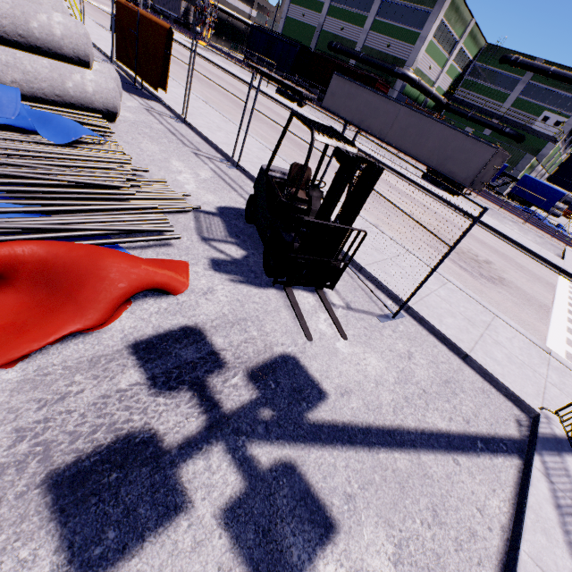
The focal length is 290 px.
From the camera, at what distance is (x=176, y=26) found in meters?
56.5

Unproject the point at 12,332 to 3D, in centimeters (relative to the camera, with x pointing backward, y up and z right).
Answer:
(-255, -41, -244)

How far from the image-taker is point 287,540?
7.39 feet

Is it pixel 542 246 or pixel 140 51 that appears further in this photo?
pixel 542 246

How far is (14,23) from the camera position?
567 cm

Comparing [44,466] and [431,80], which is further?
[431,80]

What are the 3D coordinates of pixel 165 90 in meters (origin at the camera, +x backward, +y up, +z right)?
(-10.38, 7.09, -4.36)

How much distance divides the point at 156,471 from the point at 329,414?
1.81m

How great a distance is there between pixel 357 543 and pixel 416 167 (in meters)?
4.95

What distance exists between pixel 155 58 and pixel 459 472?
44.3 feet

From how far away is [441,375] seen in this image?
4.53 m

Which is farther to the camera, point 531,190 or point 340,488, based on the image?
point 531,190

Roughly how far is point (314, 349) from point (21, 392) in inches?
119

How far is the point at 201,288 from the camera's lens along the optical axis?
4.02 metres

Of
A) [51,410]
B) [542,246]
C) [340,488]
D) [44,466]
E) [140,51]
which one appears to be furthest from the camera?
[542,246]

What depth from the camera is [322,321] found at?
445cm

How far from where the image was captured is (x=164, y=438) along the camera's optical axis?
247 centimetres

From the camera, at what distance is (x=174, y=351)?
3129 millimetres

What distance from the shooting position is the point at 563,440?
4199 mm

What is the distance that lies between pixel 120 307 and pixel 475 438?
15.7ft

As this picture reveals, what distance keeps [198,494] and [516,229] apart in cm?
2651

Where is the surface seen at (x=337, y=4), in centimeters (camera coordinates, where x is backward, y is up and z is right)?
(-3859, 3793, 693)

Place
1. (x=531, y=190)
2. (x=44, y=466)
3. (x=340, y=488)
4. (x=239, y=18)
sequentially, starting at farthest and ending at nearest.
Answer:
(x=239, y=18) → (x=531, y=190) → (x=340, y=488) → (x=44, y=466)
